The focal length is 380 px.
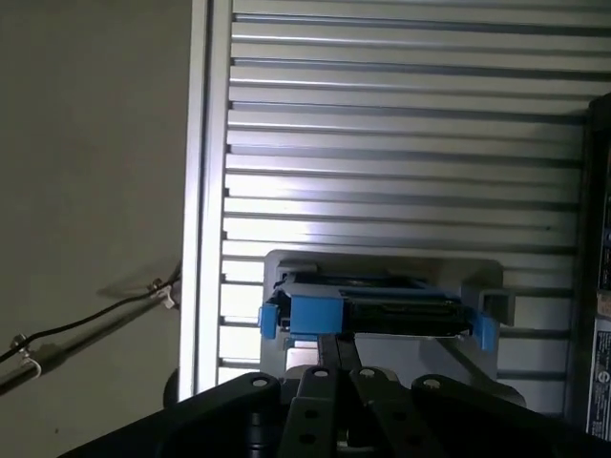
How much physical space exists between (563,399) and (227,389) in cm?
38.1

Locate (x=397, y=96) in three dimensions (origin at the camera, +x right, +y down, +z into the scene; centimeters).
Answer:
(8.5, -12.6, 34.6)

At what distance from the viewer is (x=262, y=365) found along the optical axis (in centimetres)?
34.0

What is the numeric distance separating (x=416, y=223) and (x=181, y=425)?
0.987 feet

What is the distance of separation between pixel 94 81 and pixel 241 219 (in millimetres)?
1086

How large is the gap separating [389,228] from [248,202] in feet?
0.432

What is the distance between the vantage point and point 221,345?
0.349 m

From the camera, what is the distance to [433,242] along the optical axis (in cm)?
34.7

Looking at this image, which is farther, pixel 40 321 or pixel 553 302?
pixel 40 321

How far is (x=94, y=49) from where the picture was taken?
1143 millimetres

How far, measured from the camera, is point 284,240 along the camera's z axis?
34.8cm

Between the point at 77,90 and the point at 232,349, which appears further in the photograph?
the point at 77,90

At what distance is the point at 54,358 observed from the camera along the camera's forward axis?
1140 millimetres

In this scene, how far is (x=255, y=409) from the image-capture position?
0.093 m

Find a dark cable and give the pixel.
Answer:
(85,321)

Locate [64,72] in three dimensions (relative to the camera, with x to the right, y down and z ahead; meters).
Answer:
(-0.739, -0.496, 1.146)

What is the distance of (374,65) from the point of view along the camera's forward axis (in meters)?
0.347
